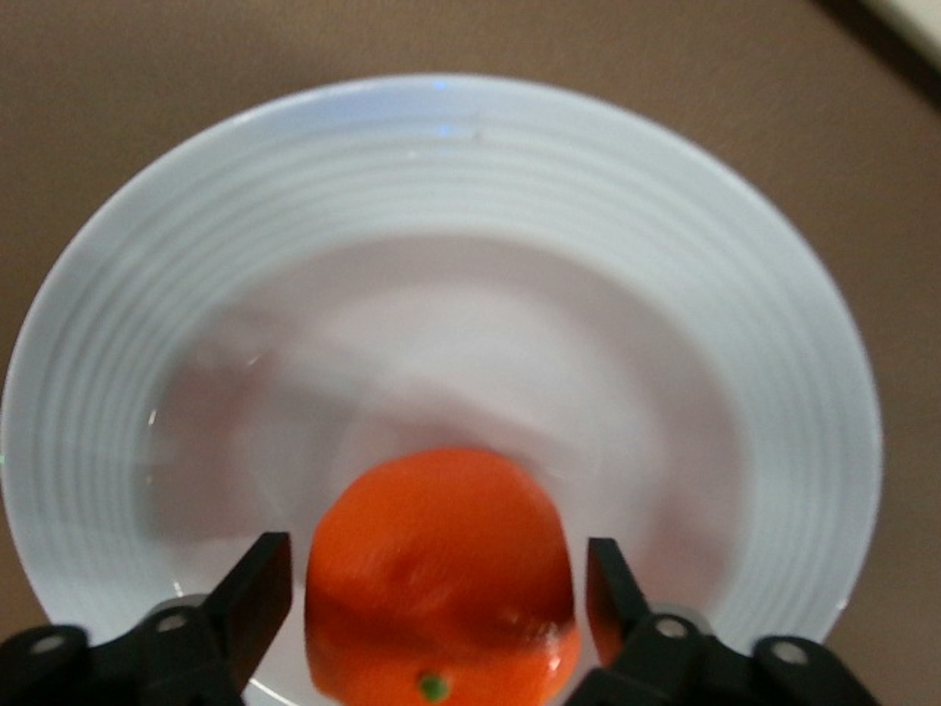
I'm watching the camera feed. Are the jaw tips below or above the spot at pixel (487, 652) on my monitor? The jaw tips appear above the spot at pixel (487, 652) in the image.
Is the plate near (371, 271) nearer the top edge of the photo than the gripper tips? Yes.
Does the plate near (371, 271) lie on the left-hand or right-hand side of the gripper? From what I can see, left.
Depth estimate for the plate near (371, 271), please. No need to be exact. The depth is 139 millimetres.
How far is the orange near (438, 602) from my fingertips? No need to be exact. Around 50 millimetres to the orange near (438, 602).
